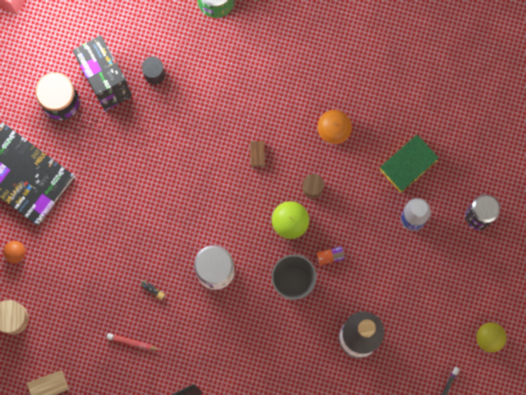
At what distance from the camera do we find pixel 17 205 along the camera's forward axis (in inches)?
138.00

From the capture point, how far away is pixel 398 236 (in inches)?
138.61

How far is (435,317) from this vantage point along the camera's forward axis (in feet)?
11.480

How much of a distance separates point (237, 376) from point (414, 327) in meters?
0.355

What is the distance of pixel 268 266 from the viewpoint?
11.527ft

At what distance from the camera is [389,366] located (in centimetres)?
348.6

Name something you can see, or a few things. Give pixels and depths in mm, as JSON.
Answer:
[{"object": "can", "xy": [482, 211], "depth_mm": 3391}, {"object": "sponge", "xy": [408, 163], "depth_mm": 3514}]

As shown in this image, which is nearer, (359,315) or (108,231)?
(359,315)

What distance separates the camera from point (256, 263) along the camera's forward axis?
3514 millimetres

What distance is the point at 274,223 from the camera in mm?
3477

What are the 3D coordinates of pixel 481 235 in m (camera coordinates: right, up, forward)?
(0.424, -0.074, 3.520)

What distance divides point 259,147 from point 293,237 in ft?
0.624

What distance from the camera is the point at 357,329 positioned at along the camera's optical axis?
3.227 m

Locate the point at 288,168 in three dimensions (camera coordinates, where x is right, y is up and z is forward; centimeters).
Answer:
(5.1, 5.7, 354.0)

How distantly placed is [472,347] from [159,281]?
61.6 centimetres

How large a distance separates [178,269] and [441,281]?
510 millimetres

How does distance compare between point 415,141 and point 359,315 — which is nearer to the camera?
point 359,315
